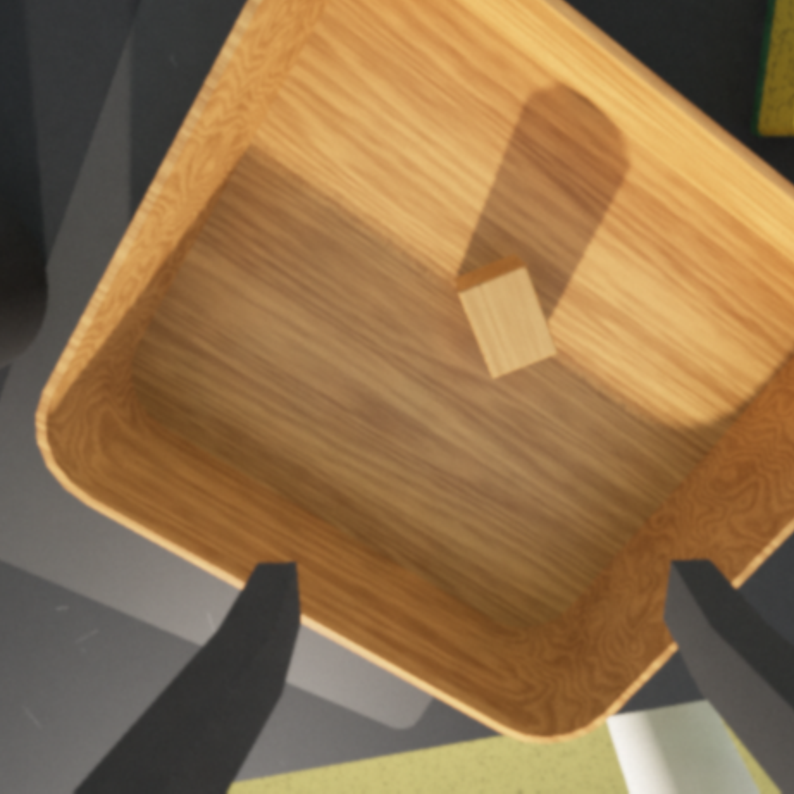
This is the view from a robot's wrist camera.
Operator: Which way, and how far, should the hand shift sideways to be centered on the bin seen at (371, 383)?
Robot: Left by 1.4 inches.
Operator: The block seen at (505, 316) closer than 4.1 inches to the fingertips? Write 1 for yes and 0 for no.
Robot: 0
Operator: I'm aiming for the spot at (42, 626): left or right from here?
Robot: Left.
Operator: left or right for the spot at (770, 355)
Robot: Right.
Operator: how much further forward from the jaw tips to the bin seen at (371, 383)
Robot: Roughly 7.3 inches.
